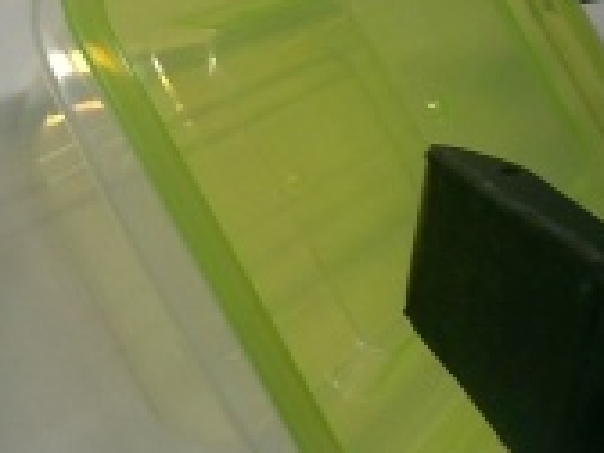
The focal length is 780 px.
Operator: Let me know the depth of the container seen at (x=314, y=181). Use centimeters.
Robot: 19
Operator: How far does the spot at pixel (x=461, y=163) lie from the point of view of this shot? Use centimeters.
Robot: 11
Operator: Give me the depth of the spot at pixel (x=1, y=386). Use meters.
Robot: 0.13
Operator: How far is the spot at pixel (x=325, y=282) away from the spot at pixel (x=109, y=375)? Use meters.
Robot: 0.06
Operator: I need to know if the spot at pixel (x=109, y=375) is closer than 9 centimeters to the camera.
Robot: No.
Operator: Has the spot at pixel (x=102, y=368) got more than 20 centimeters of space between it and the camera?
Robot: No.
